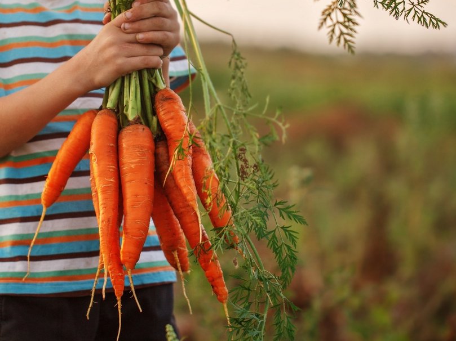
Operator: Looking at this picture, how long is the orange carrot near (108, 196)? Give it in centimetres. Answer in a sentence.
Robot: The physical length of the orange carrot near (108, 196) comes to roughly 26.0 centimetres.
